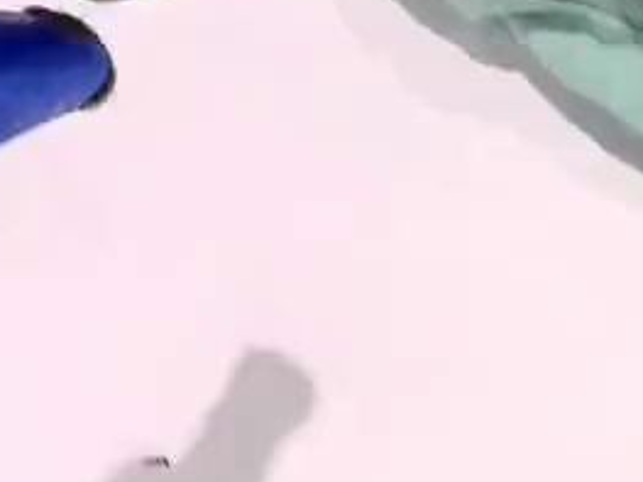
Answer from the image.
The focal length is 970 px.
**How far is the spot at pixel (x=433, y=324) from where the picture was taken? Measure in millimeters. Digits only.**
149

**Pick the farther one: the spot at pixel (x=25, y=451) or the spot at pixel (x=480, y=392).**
spot at pixel (x=25, y=451)

**Can you tell how far the spot at pixel (x=543, y=236) is from the camera? Measure in millimeters. Digits only.**
146

**how far is the spot at pixel (x=402, y=270) from the spot at pixel (x=25, y=451) in real life
Measure in millimeters. Digits only.**
77

